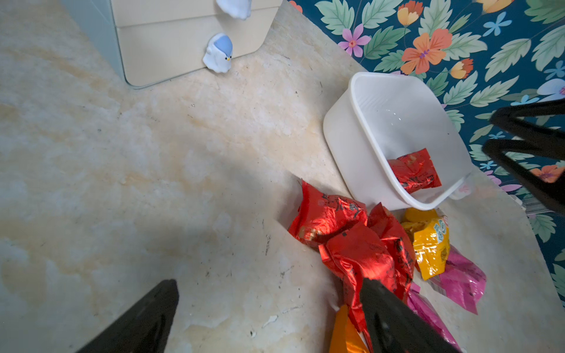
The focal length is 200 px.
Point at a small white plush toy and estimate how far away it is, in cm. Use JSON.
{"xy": [216, 59], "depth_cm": 19.1}
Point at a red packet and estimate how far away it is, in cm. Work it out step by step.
Location: (415, 172)
Edge pixels: (408, 154), (419, 189)
Apparent size = sqrt((419 - 408)^2 + (189 - 154)^2) = 37 px
Physical size ≈ 4.6 cm
Depth = focal length * physical size / apparent size = 200 * 4.6 / 37 = 24.9 cm
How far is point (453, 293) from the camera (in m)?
0.236
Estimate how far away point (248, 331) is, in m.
0.148
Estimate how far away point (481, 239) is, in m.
0.386
